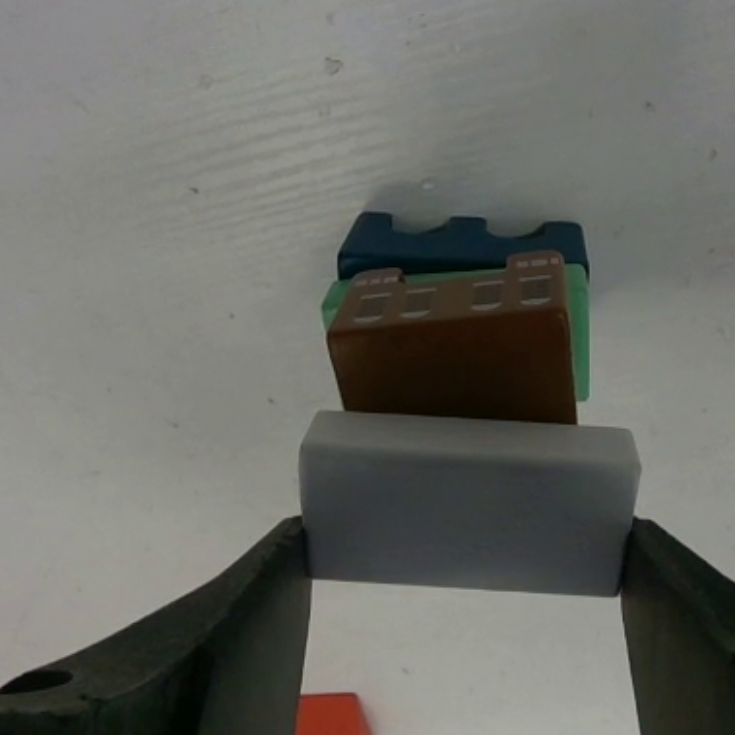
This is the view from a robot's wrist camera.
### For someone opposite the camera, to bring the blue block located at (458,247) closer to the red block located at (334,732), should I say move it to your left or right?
right

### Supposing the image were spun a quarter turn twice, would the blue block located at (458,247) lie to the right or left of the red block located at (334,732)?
left

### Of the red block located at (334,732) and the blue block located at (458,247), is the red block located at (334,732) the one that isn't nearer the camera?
yes

